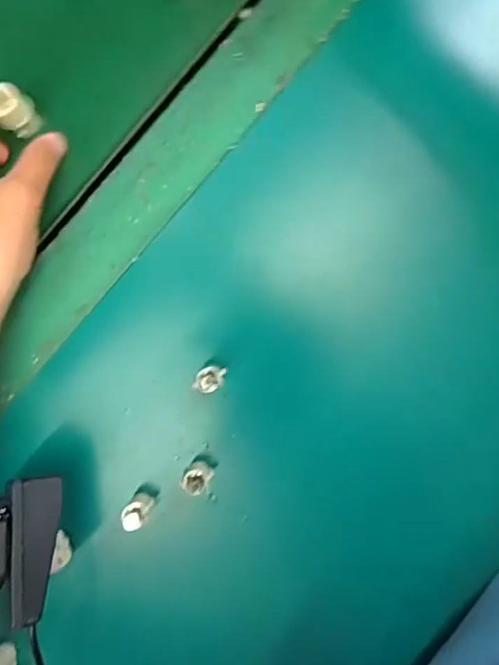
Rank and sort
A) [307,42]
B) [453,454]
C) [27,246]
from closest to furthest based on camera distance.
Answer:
[27,246], [307,42], [453,454]

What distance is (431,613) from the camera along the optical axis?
0.35 m

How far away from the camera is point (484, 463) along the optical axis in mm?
360

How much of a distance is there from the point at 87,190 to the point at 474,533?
33.3 cm

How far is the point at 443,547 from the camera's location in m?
0.36

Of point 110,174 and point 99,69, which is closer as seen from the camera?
point 110,174

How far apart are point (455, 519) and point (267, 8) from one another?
35.5 centimetres

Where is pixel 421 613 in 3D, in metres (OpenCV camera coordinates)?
(0.109, 0.176, 0.354)

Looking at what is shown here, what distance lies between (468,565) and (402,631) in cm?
5.9

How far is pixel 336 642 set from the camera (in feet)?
1.21

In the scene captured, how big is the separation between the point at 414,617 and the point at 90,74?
433 millimetres

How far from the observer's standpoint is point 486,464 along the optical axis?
36.0 cm

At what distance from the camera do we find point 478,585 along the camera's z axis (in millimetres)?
346

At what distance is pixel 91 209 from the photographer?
34.1 cm

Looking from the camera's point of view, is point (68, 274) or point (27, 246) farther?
point (68, 274)

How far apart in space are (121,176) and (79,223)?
0.04 m

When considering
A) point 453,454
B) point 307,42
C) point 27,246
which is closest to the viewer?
point 27,246

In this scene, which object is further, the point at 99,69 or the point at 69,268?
the point at 99,69

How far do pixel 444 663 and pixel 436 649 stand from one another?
11mm

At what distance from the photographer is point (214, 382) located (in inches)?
12.65

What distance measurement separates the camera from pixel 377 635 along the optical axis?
361 millimetres

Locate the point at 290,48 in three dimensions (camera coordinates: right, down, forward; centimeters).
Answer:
(2.6, -18.3, 32.9)

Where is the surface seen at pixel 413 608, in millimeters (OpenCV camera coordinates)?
(105, 174, 357)
